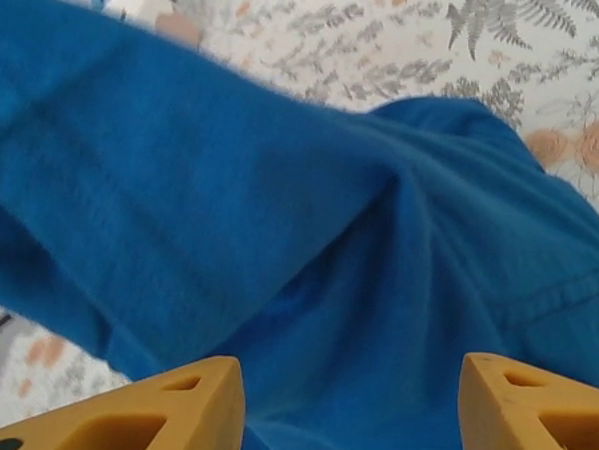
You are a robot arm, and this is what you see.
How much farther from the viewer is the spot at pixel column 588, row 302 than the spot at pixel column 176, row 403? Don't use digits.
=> Twelve centimetres
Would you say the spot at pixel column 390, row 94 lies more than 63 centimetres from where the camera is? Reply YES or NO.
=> NO
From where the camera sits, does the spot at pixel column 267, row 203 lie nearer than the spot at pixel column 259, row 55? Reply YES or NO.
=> YES
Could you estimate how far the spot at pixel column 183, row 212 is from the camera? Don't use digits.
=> Eleven centimetres
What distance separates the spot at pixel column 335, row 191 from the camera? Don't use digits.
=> Twelve centimetres
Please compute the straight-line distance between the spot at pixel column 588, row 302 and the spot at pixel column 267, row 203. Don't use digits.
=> Fourteen centimetres
